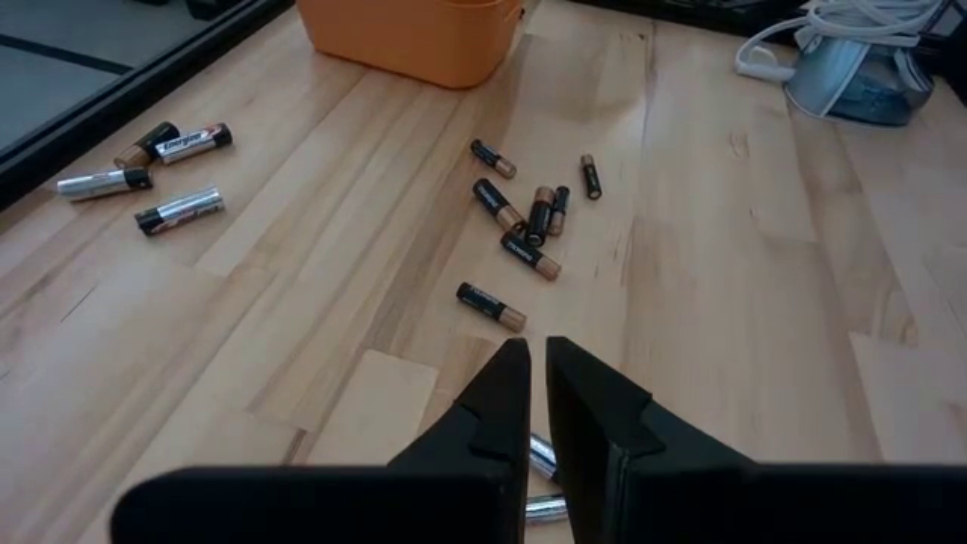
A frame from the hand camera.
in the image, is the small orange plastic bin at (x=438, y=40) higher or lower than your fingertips higher
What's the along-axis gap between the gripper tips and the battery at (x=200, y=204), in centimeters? 20.9 cm
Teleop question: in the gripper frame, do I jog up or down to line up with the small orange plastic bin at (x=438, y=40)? up
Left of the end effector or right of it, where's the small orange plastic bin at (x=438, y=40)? left
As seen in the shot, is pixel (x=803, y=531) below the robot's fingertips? yes
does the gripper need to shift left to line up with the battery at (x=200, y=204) yes
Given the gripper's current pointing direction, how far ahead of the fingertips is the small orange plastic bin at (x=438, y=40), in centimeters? 34.3 cm
